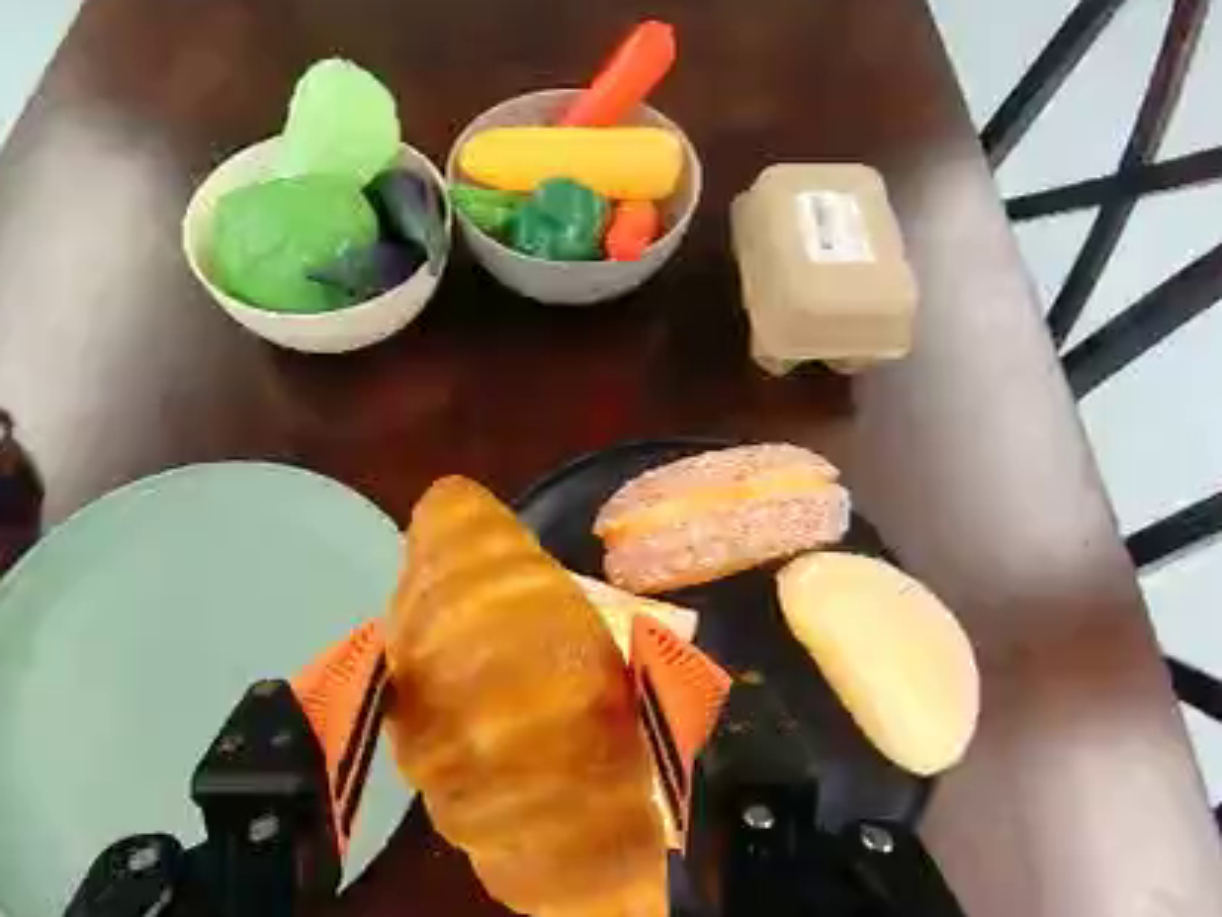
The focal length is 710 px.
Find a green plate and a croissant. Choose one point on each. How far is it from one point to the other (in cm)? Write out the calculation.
Green plate: at (185, 589), depth ≈ 39.4 cm
Croissant: at (514, 722), depth ≈ 17.2 cm
Offset in the image plane ≈ 18.5 cm
Depth offset = 39.4 - 17.2 = 22.2 cm
Total distance = √(offset in the image plane² + depth offset²) = √(18.5² + 22.2²) = 28.9 cm
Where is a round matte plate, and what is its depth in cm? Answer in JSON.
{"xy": [766, 648], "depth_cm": 38.0}
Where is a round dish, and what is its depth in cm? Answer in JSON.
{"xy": [562, 283], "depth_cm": 44.6}
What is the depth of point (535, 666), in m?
0.176
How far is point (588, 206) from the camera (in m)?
0.431
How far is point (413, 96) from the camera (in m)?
0.596
